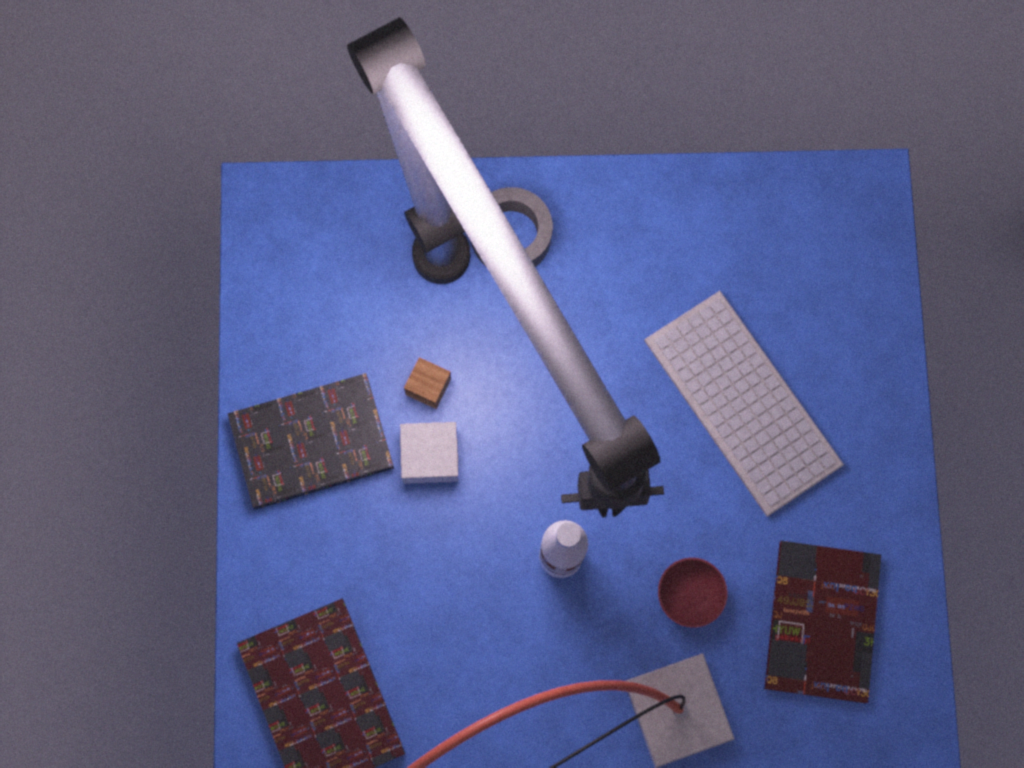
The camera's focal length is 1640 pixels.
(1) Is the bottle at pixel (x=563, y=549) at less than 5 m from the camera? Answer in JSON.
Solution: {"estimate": true}
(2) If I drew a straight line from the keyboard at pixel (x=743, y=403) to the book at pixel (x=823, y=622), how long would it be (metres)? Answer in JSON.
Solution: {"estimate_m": 0.32}
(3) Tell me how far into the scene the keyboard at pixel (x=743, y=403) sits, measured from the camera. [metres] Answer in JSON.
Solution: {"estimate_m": 2.29}
